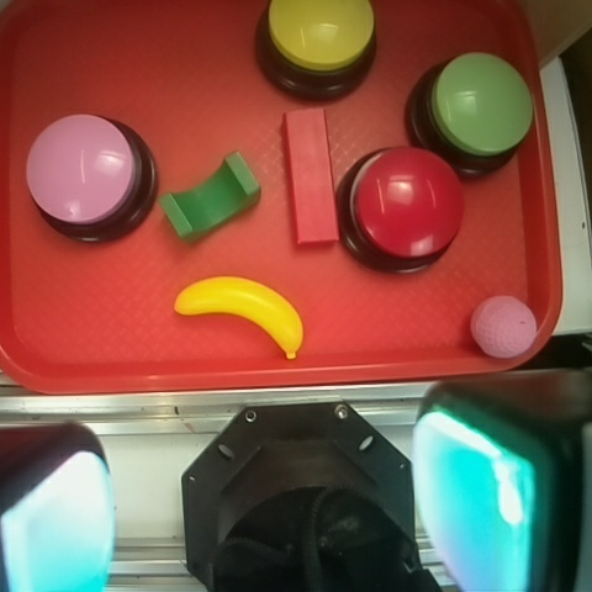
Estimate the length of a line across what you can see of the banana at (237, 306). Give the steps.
Physical size ≈ 8.0 cm
Edge pixels: (189, 286), (302, 333)
Size in the image = √((302 - 189)² + (333 - 286)²) = 122 px
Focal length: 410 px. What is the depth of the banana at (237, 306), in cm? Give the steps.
Depth = focal length × physical size / size in the image = 410 × 8.0 / 122 = 26.9 cm
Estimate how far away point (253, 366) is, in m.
0.277
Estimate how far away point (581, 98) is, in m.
0.295
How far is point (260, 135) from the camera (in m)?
0.290
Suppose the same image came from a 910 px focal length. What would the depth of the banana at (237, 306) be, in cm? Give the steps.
Depth = focal length × physical size / size in the image = 910 × 8.0 / 122 = 59.7 cm
